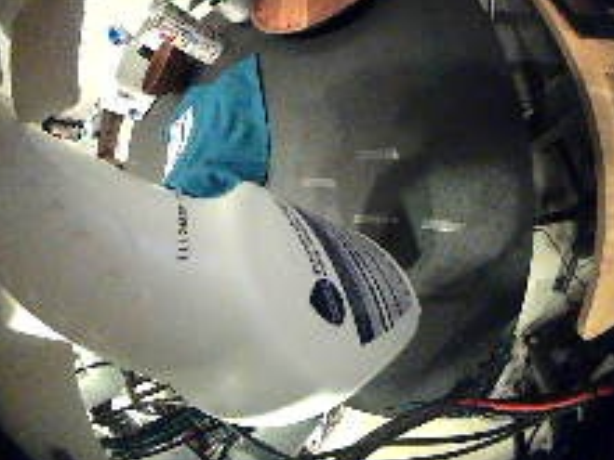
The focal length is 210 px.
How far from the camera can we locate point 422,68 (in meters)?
0.180

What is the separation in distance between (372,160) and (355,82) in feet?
0.360

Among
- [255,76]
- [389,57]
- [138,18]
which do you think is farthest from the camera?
[138,18]

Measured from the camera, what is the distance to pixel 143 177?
21.42 inches

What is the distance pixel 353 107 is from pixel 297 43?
173 millimetres

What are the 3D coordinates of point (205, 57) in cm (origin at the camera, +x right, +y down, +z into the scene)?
(-23.8, -38.7, 33.7)

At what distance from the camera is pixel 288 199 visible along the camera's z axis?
0.285 meters

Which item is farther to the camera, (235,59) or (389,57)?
(235,59)

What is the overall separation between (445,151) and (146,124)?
865mm

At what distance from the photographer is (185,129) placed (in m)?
0.379

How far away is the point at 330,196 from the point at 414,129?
0.413 ft

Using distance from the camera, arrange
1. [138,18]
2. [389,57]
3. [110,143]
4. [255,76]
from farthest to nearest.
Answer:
[110,143], [138,18], [255,76], [389,57]

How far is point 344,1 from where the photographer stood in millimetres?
177

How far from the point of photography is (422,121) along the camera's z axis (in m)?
0.193

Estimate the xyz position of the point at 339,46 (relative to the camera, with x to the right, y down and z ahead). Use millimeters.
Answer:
(52, -261, 225)

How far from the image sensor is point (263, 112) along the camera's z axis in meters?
0.292

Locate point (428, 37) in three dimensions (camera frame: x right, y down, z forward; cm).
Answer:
(16.2, -22.9, 16.6)

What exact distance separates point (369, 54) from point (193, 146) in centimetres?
32.8

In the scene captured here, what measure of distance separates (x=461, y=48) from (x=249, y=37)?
0.404 metres

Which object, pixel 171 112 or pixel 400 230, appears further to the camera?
pixel 171 112

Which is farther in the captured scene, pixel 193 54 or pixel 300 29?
pixel 193 54

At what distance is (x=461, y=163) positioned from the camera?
0.591ft

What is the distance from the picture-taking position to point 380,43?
0.197 meters
